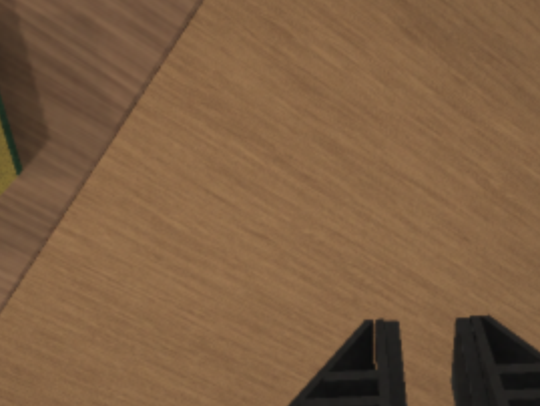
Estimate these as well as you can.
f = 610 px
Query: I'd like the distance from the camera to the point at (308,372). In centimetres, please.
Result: about 174.4 centimetres
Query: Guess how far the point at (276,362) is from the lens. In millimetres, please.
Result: about 1733 millimetres
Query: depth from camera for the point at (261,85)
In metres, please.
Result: about 1.281 metres
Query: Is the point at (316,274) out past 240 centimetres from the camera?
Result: no
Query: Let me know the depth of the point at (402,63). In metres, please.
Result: about 1.214 metres
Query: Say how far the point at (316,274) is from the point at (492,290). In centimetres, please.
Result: about 45.9 centimetres
